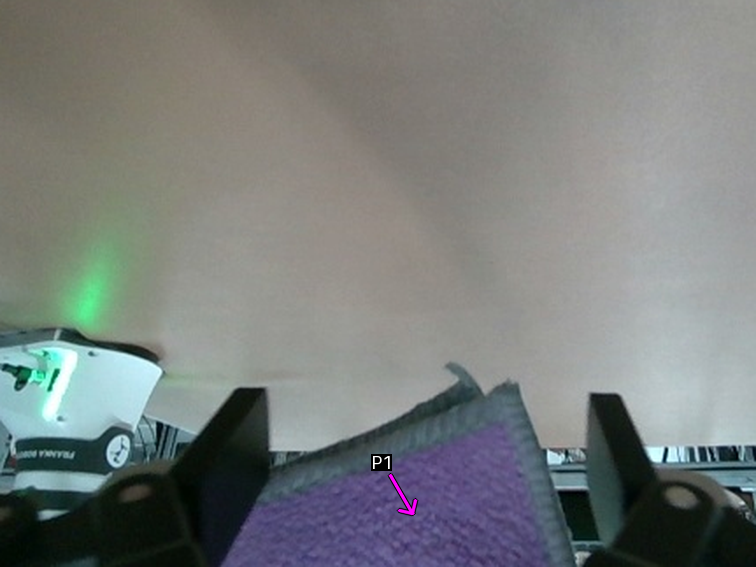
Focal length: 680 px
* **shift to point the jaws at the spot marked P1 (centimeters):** left 0.1, then down 0.3
